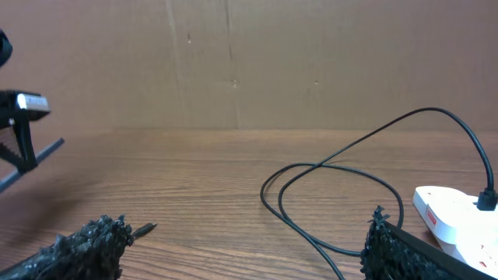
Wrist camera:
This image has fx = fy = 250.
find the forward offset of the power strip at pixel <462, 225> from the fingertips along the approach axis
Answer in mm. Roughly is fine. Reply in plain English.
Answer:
Moving straight along its axis, the tool tip reaches the level of the power strip at pixel <462, 225> after 125 millimeters.
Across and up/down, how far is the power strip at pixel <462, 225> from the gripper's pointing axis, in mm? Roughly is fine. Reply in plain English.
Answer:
In the gripper's own frame, pointing the fingers straight at the power strip at pixel <462, 225> calls for a shift of 219 millimeters to the right and 115 millimeters down.
